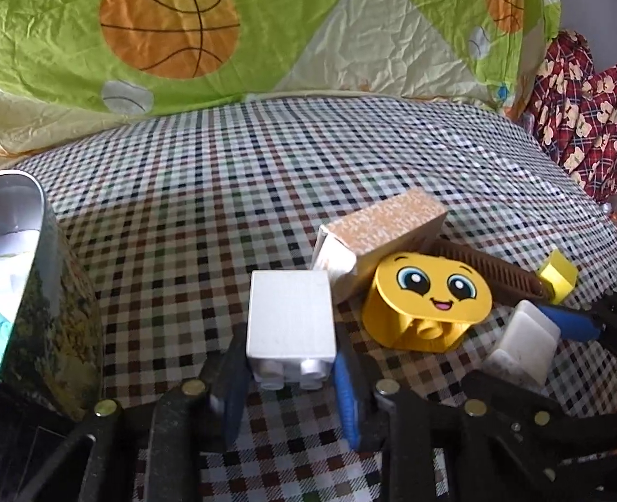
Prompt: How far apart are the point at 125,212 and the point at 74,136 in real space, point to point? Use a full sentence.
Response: In the real scene, the point at 125,212 and the point at 74,136 are separated by 21.8 cm, point to point.

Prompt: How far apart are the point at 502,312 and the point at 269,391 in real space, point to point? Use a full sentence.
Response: In the real scene, the point at 502,312 and the point at 269,391 are separated by 14.8 cm, point to point.

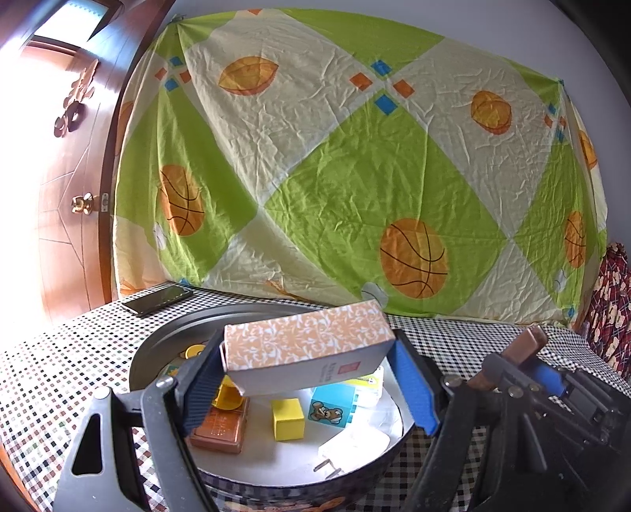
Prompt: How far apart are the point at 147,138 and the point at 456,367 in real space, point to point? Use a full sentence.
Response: In the real scene, the point at 147,138 and the point at 456,367 are separated by 82.0 cm, point to point.

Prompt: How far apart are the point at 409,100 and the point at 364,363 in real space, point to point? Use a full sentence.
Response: In the real scene, the point at 409,100 and the point at 364,363 are separated by 50.1 cm, point to point.

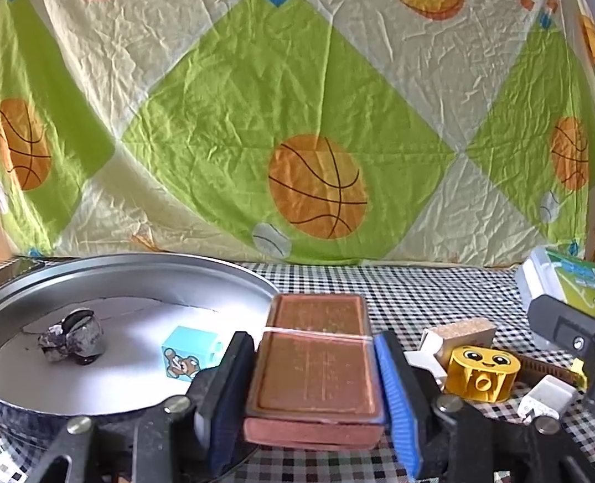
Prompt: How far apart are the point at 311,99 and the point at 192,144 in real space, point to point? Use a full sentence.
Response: In the real scene, the point at 311,99 and the point at 192,144 are separated by 18.4 cm, point to point.

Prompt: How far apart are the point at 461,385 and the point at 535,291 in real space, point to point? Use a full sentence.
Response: In the real scene, the point at 461,385 and the point at 535,291 are separated by 13.4 cm, point to point.

